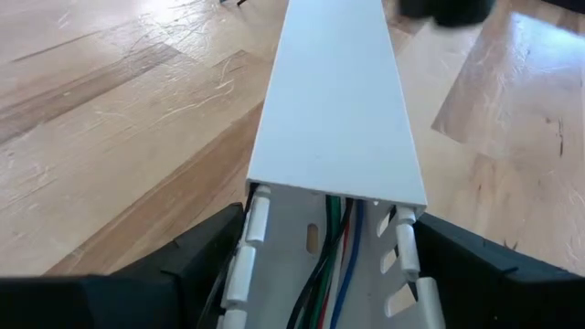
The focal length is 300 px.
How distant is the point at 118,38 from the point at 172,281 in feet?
0.55

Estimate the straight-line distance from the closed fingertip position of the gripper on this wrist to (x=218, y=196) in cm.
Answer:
4.1

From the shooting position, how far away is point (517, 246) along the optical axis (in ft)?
0.36

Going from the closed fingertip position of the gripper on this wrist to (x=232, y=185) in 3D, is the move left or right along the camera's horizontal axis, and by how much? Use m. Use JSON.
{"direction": "left", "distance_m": 0.035}

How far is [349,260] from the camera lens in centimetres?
10.9

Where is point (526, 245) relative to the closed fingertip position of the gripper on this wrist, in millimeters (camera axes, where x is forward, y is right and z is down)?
(1, 77, 11)

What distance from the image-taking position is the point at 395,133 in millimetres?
101

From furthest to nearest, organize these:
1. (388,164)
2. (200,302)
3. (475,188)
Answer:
(475,188), (388,164), (200,302)

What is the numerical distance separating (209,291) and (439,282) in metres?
0.06

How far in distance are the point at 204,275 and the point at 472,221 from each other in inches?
3.96

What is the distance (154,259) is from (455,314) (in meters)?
0.07

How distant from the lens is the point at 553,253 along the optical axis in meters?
0.11

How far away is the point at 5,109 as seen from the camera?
0.419 ft

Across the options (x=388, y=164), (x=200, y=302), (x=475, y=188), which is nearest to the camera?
(x=200, y=302)

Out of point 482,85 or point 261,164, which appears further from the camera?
point 482,85

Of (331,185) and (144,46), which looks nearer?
(331,185)

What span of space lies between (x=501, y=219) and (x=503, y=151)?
4.4 centimetres

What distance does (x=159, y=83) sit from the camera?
5.93 inches

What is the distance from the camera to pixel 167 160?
12.3cm

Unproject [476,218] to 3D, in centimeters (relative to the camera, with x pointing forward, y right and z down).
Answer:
(11.5, 7.1, 2.1)

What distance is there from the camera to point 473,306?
66mm

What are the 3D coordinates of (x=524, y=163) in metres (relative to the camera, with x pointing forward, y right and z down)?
(0.137, 0.108, -0.001)

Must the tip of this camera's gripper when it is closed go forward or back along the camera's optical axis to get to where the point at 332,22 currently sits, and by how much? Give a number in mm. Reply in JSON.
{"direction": "forward", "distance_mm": 32}

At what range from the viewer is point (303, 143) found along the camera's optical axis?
3.73 inches

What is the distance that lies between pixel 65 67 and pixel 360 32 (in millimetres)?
149

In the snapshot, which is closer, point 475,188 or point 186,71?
point 475,188

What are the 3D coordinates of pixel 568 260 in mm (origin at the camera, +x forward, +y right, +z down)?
(109, 102, 36)
